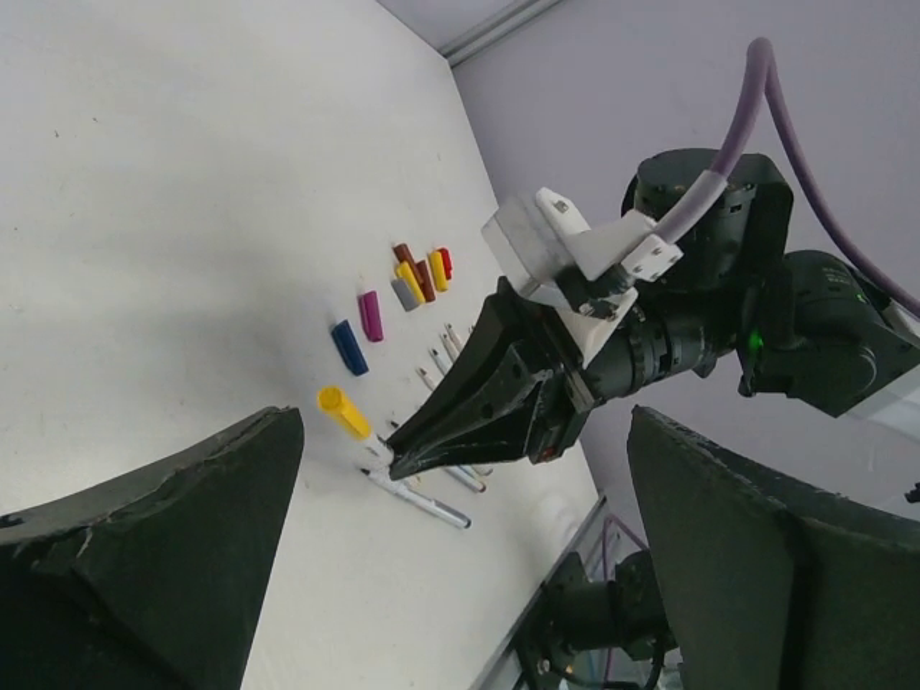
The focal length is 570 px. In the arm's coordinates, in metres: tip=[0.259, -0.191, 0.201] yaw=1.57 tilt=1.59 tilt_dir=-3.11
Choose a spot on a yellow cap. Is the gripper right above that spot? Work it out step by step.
Yellow cap: pixel (334, 401)
Going straight down, the gripper lands at: (78, 555)
Offset right in the picture ≈ 0.034 m
Offset up in the picture ≈ 0.062 m
Picture right, in the arm's axes = (cos(yaw), sin(yaw)) = (cos(1.57), sin(1.57)) = (0.001, 1.000)
Picture up, in the arm's axes = (-sin(yaw), cos(yaw)) = (-1.000, 0.001)
Move = offset right × picture right + offset up × picture up = 0.034 × (0.001, 1.000) + 0.062 × (-1.000, 0.001) = (-0.062, 0.034) m
Target = tip + move = (0.259, -0.191) + (-0.062, 0.034) = (0.197, -0.157) m
Distance to move = √((-0.062)² + 0.034²) = 0.071 m
Lined up (within 0.02 m)? 0.071 ≥ 0.02, so no
